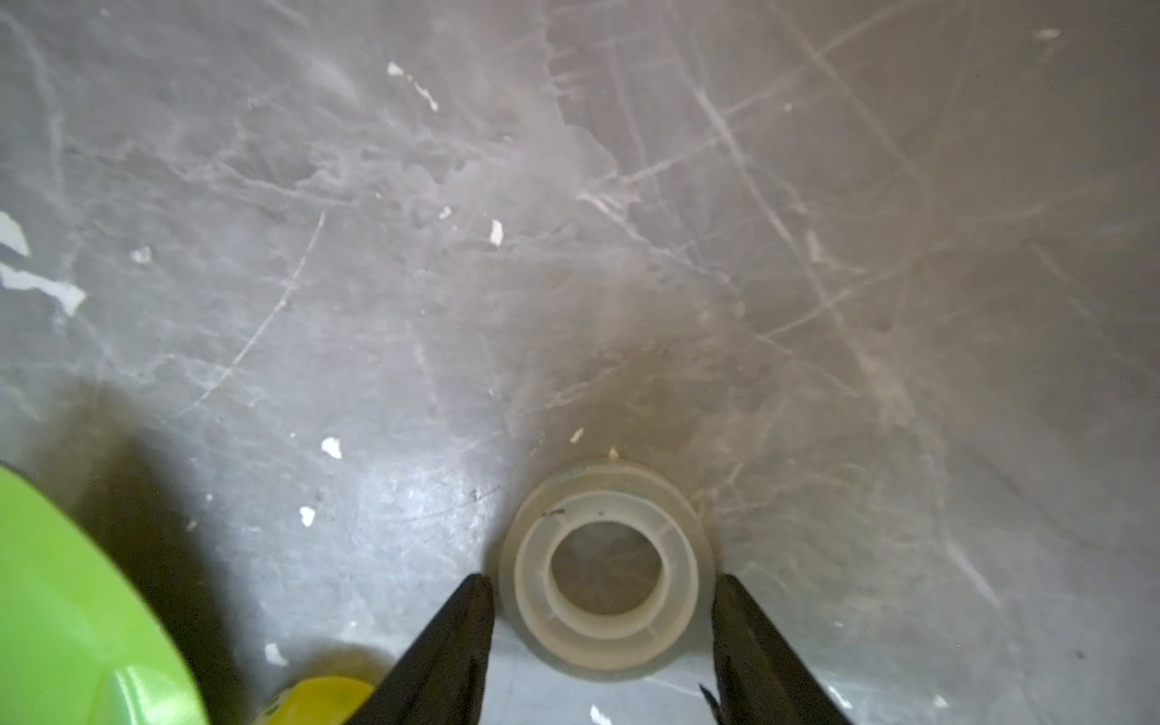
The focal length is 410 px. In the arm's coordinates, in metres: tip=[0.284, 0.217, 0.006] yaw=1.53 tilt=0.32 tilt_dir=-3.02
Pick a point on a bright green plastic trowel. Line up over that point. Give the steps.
Bright green plastic trowel: pixel (110, 675)
Spot straight below the gripper: (594, 588)
Gap right in the picture ≈ -0.123 m
Gap up in the picture ≈ -0.025 m
Picture right, in the arm's axes = (cos(yaw), sin(yaw)) = (cos(1.53), sin(1.53)) = (0.041, 0.999)
Picture up, in the arm's axes = (-sin(yaw), cos(yaw)) = (-0.999, 0.041)
Move = gap right × picture right + gap up × picture up = -0.123 × (0.041, 0.999) + (-0.025) × (-0.999, 0.041) = (0.020, -0.124) m
Target = tip + move = (0.284, 0.217) + (0.020, -0.124) = (0.304, 0.093) m
Distance to move = √(0.020² + (-0.124)²) = 0.126 m
Lined up to begin with (within 0.02 m)? 0.126 ≥ 0.02, so no
